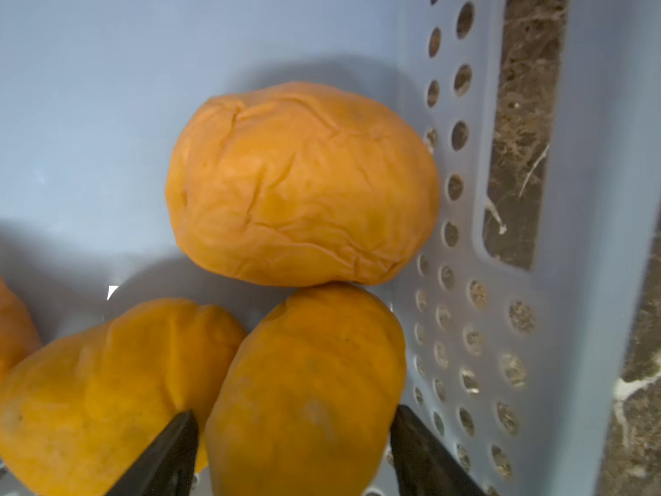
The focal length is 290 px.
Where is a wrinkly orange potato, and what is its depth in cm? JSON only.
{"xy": [301, 191], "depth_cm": 8.1}
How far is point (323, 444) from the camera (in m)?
0.07
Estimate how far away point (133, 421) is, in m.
0.09
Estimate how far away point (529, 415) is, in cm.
7.6
